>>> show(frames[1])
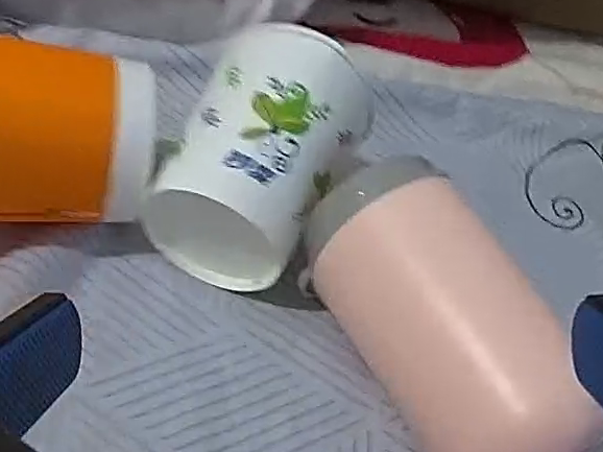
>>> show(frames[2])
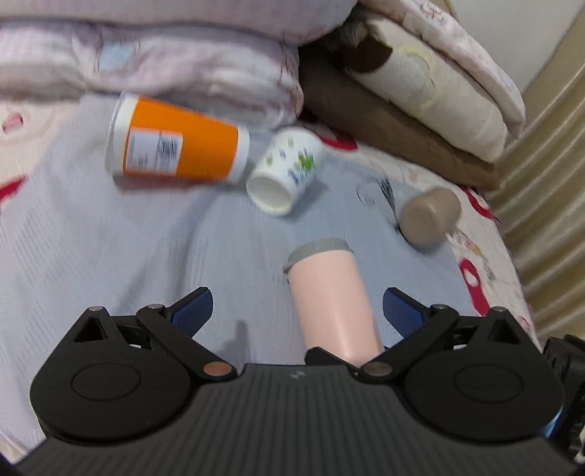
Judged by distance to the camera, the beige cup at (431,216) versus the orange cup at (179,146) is farther.
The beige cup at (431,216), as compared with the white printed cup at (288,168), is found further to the right in the image.
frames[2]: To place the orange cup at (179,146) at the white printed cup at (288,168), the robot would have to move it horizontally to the right in the image.
